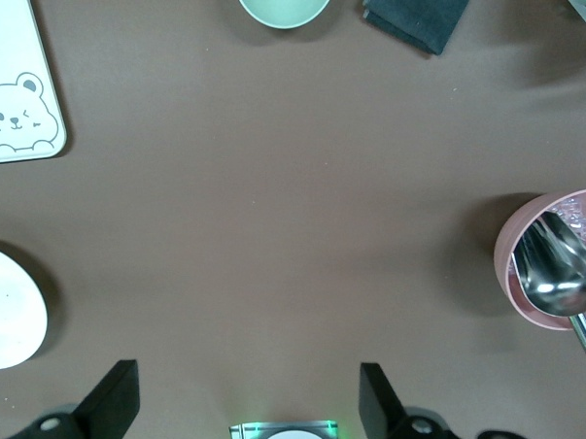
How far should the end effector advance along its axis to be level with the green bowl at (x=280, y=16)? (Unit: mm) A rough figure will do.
326 mm.

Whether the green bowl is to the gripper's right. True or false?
True.

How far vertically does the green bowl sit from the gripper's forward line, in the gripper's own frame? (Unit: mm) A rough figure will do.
Up 289 mm.

